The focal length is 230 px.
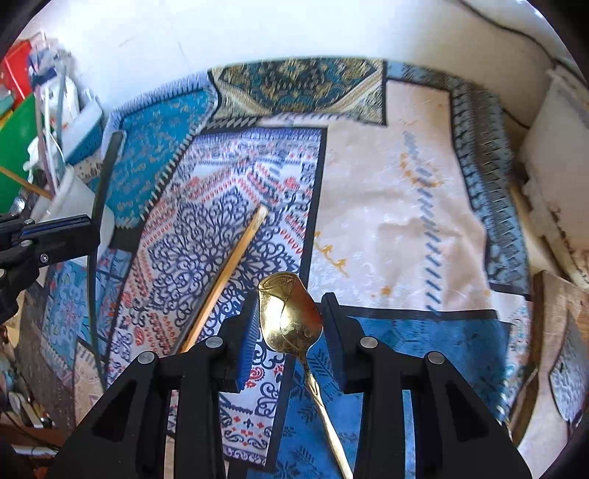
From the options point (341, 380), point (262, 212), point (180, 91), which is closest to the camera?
point (341, 380)

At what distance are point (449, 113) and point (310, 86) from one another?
192 mm

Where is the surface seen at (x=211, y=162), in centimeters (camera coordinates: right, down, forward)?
(-8.6, -9.2, 23.6)

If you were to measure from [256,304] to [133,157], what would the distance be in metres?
0.326

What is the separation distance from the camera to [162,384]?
0.062 meters

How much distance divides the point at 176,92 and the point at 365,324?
40.8cm

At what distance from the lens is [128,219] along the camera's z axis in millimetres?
218

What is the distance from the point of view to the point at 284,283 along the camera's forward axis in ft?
0.401

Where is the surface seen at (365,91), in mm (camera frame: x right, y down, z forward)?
(103, -202, 240)

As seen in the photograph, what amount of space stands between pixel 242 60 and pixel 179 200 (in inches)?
8.81

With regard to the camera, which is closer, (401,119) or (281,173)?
(281,173)

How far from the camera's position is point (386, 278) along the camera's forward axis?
159 mm

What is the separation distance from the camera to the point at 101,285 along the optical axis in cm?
18.5

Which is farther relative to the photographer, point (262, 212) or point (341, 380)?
point (262, 212)

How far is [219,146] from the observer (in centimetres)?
24.5

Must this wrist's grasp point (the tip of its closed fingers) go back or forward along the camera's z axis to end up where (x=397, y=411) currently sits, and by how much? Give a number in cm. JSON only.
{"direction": "back", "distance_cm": 8.5}

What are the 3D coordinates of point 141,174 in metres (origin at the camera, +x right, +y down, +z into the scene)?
(-0.199, -0.094, 0.252)

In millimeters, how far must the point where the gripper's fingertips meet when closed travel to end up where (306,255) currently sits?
52

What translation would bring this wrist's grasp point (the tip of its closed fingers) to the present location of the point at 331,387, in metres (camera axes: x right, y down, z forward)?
(0.028, 0.061, 0.001)

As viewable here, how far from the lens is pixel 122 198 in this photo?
0.237 meters

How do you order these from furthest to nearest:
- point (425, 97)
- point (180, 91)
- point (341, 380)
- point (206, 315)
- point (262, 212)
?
1. point (180, 91)
2. point (425, 97)
3. point (262, 212)
4. point (206, 315)
5. point (341, 380)

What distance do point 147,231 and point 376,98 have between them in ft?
1.057

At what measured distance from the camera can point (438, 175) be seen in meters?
0.196

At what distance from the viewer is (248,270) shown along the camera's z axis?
17.4 cm

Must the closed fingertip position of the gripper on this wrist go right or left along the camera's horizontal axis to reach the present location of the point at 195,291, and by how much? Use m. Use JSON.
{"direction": "left", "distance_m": 0.077}

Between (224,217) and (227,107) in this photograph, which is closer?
(224,217)

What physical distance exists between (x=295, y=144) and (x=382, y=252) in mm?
147
